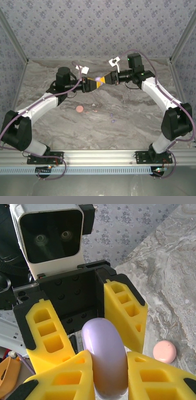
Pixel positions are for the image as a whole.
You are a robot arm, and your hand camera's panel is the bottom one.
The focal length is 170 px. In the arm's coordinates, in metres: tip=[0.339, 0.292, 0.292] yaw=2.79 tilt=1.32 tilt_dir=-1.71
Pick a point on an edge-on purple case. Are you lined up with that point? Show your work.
Edge-on purple case: at (104, 361)
Going straight down, the gripper lands at: (110, 360)
Error right in the picture: about 0.007 m, after correcting for the viewing angle (in raw pixels, the point is left of the landing spot)
Error up in the picture: about -0.006 m
Picture right, in the arm's axes = (cos(yaw), sin(yaw)) = (cos(2.79), sin(2.79)) = (-0.939, 0.344)
Picture up, in the arm's axes = (-sin(yaw), cos(yaw)) = (-0.344, -0.939)
Move = error right * picture right + error up * picture up = 0.007 * (-0.939, 0.344) + (-0.006) * (-0.344, -0.939) = (-0.005, 0.008) m
Goal = tip + move = (0.339, 0.292) + (-0.005, 0.008) = (0.334, 0.300) m
Length of the move = sqrt((-0.005)^2 + 0.008^2) = 0.009 m
Lined up (within 0.02 m)? 0.009 < 0.02, so yes
